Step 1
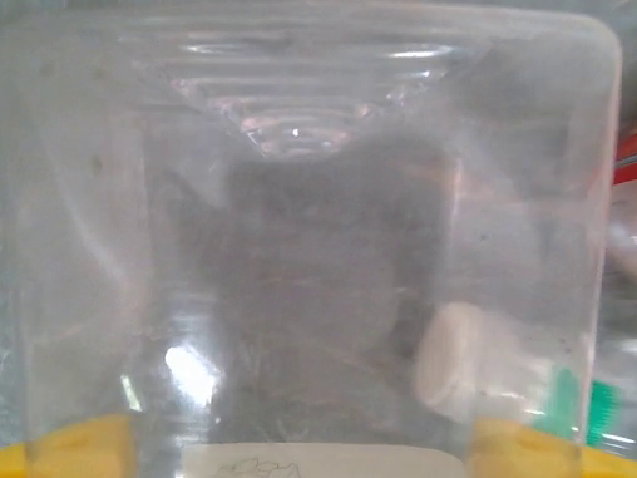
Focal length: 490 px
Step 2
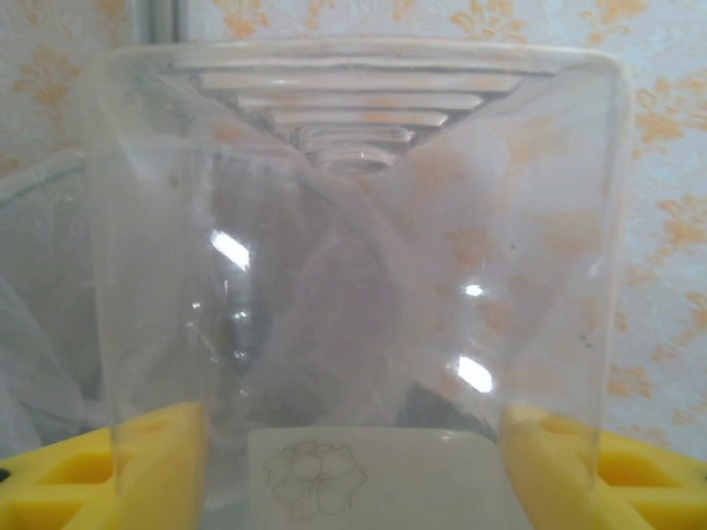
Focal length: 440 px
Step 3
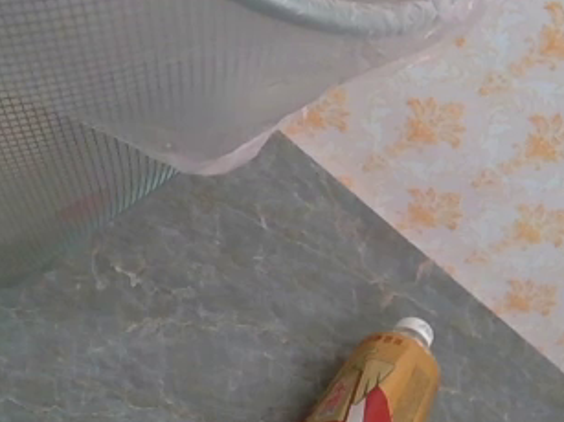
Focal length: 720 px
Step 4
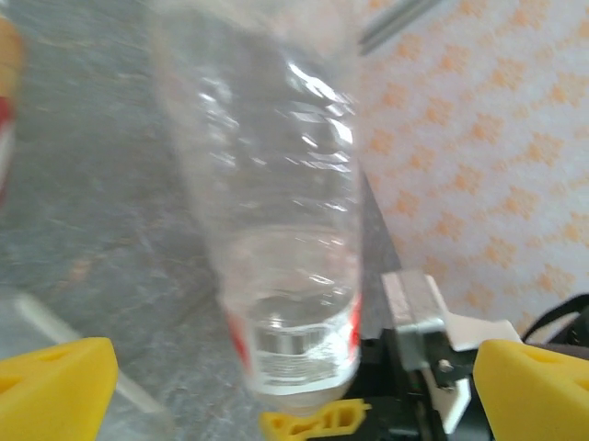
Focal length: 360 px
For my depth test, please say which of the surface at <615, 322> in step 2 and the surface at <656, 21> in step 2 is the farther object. the surface at <615, 322> in step 2
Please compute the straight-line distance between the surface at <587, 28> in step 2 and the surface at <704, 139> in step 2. around 4.6 inches
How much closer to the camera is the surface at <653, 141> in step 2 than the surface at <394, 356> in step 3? 7.1 inches
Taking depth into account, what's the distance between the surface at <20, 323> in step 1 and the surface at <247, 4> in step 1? around 5.8 inches
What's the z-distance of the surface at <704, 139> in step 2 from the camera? around 12.2 inches
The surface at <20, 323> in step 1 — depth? around 6.5 inches
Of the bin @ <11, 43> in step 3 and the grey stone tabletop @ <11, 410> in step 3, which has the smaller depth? the bin
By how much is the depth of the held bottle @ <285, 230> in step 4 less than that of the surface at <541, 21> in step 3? 15.2 inches
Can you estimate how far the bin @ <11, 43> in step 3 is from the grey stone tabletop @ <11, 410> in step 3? around 9.3 inches
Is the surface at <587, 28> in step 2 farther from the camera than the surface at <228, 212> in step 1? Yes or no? yes
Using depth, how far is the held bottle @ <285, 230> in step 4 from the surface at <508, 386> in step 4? around 3.4 inches
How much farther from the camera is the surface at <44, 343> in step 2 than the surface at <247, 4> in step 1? 4.1 inches
